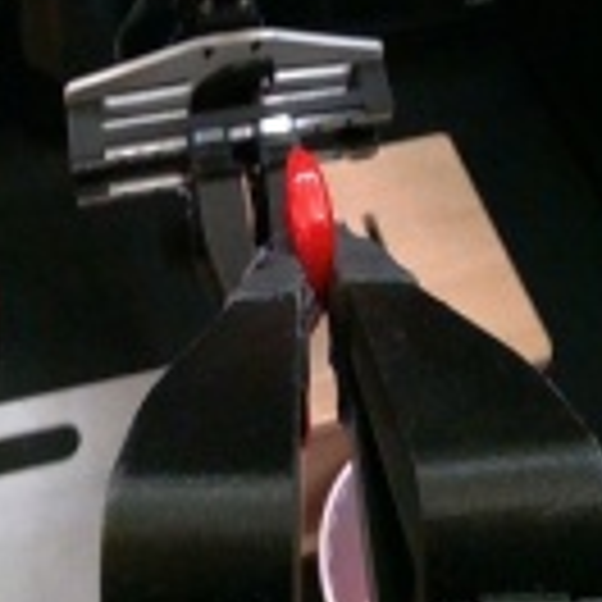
Report the depth value at the spot at pixel 467,549. Use cm. A rough figure will do. Answer in JSON.
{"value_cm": 7}
In this picture, how far from the camera is the spot at pixel 412,399? Use cm. A rough figure will do. Answer in JSON.
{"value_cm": 9}
How distant is the spot at pixel 467,549 from the spot at pixel 262,330? Use cm. A rough figure will do. Answer in JSON.
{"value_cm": 4}
which one is more distant the spot at pixel 262,330 or the spot at pixel 453,52
Answer in JSON.
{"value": "spot at pixel 453,52"}
The spot at pixel 157,472 or the spot at pixel 152,316: which one is nearer the camera? Answer in JSON.
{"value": "spot at pixel 157,472"}
Tell me the distance from the viewpoint to the spot at pixel 476,567. Use cm. A rough figure will do. Answer in JSON.
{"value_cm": 7}
Can you estimate how far the spot at pixel 157,472 is from the spot at pixel 152,316? Use cm. A rough figure will do. Answer in JSON.
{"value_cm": 49}
